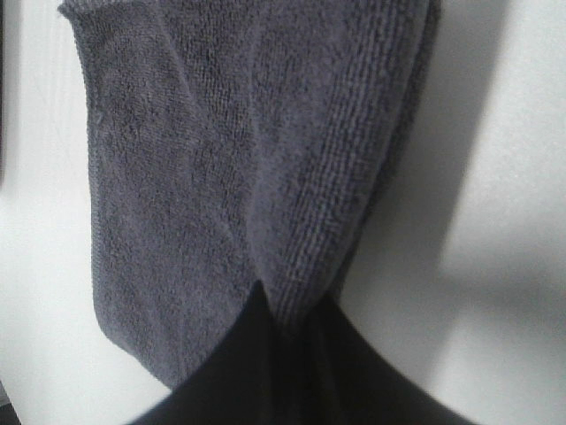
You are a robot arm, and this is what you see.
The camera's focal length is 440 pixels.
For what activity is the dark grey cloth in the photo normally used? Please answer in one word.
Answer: Drying
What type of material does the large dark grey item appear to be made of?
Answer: Soft terry-like fabric
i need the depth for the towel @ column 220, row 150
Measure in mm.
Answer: Roughly 152mm
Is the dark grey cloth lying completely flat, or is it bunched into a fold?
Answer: Bunched into a fold
